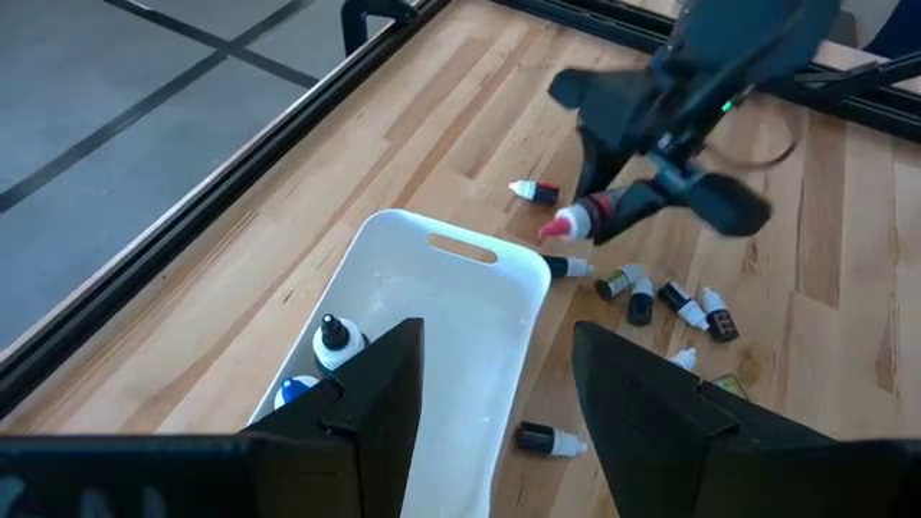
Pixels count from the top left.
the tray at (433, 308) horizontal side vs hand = left
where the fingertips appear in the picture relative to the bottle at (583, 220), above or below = below
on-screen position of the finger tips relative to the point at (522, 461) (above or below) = above
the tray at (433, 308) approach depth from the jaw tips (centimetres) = 25.8
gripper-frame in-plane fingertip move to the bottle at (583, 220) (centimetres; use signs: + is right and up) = [8.3, -3.9]
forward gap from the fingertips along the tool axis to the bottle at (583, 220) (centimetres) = 26.2
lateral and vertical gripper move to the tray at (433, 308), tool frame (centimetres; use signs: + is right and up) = [-3.7, -11.4]
